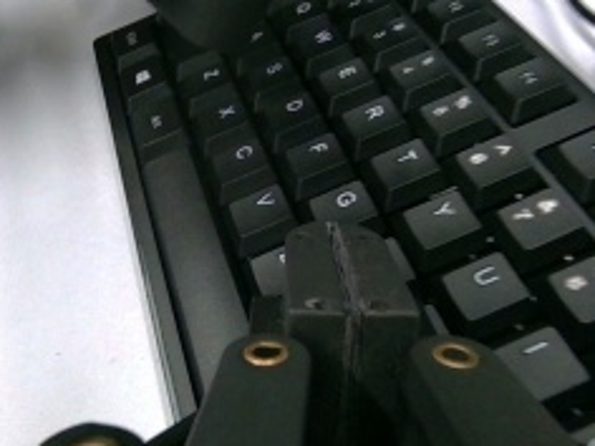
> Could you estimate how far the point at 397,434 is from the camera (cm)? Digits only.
7.7
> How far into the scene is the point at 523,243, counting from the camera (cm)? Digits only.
12.3
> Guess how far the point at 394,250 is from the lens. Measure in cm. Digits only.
12.8
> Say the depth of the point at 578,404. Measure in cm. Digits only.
10.6
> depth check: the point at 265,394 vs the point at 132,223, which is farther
point at 132,223
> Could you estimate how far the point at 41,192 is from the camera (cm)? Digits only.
18.7
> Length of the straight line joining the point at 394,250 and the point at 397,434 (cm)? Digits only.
5.7
